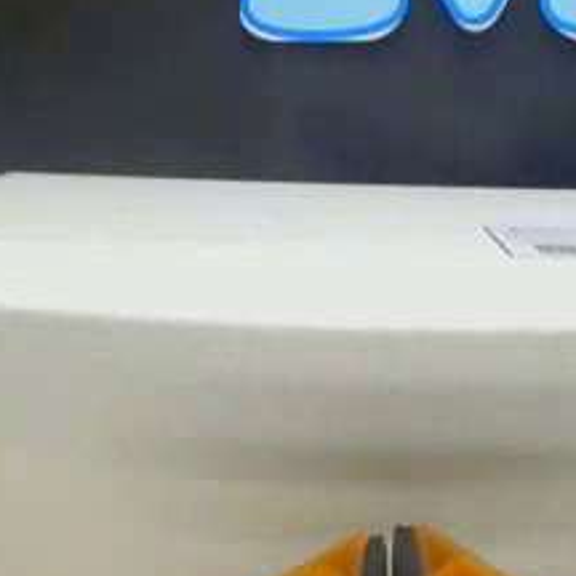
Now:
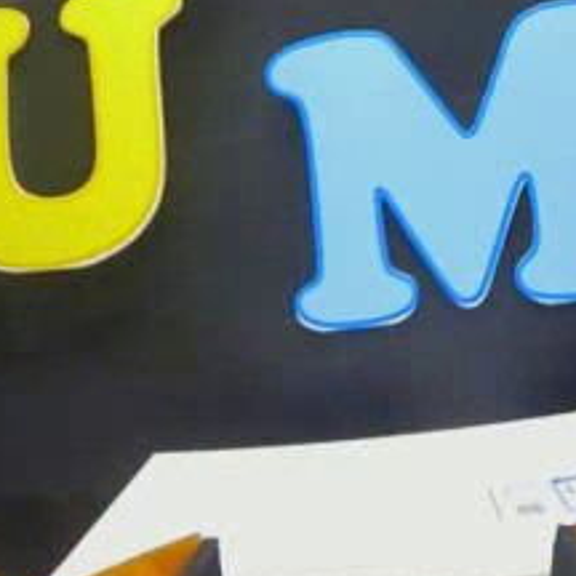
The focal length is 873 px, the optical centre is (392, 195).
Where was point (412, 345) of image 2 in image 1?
[389, 77]
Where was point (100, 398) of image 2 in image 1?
out of view
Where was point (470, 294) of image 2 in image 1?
[477, 13]
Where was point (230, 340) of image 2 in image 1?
[151, 47]
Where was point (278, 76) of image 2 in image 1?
out of view
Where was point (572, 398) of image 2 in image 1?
out of view
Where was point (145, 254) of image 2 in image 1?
out of view
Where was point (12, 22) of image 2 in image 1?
out of view
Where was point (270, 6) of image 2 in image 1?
out of view
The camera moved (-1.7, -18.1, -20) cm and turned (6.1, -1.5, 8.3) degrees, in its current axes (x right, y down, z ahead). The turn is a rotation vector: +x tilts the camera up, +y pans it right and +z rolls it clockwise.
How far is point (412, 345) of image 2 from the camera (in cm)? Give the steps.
Same point in image 1: (389, 77)
Lens distortion: too large to triangulate
Estimated depth ≈ 77.6 cm
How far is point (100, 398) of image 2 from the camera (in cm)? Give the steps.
Same point in image 1: out of view, so can't triangulate
Estimated depth ≈ 80.3 cm
